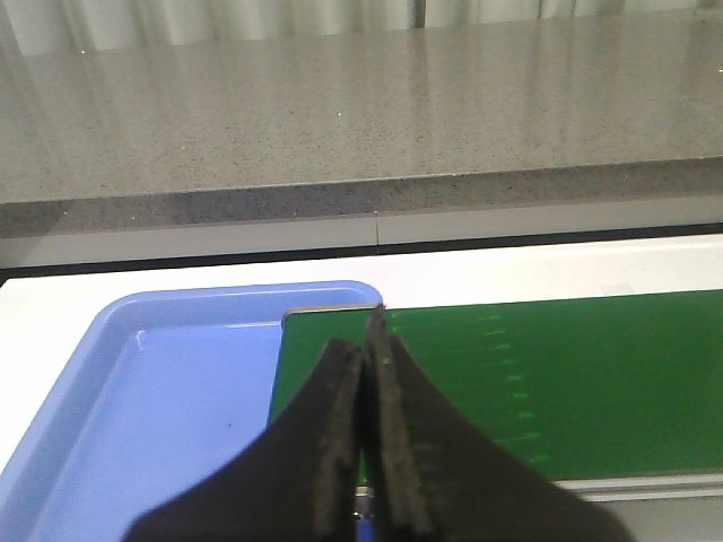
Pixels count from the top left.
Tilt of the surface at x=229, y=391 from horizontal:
1°
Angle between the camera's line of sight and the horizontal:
37°
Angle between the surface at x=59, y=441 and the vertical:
21°
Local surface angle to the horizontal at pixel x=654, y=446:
1°
